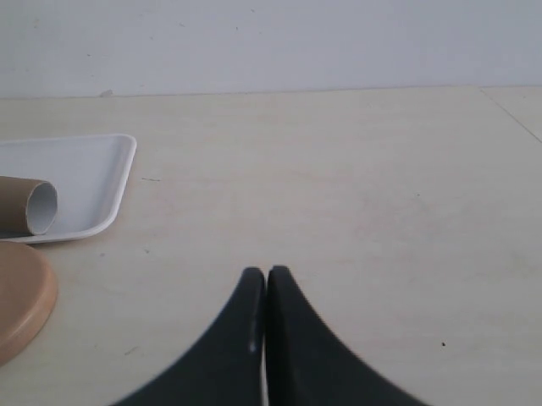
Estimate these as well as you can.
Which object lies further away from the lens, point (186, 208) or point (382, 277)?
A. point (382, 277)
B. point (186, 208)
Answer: B
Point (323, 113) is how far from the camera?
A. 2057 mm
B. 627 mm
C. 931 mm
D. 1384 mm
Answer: B
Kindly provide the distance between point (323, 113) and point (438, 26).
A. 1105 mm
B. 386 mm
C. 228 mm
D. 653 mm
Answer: C
